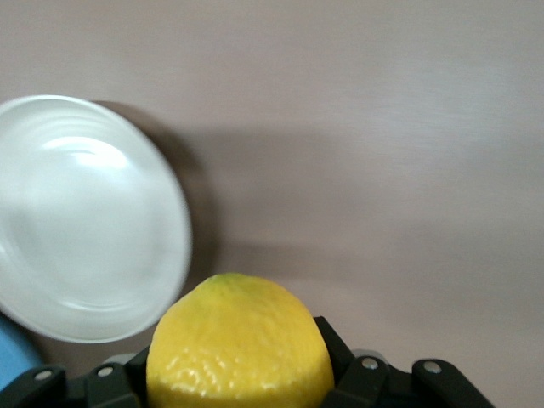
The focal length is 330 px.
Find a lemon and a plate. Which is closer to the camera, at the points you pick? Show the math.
Lemon: at (239, 343), depth: about 10.4 cm
Plate: at (95, 224), depth: about 26.5 cm
Comparison: 10.4 < 26.5
Closer: lemon
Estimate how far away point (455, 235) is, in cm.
24.1
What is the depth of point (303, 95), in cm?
23.4
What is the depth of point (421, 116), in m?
0.23
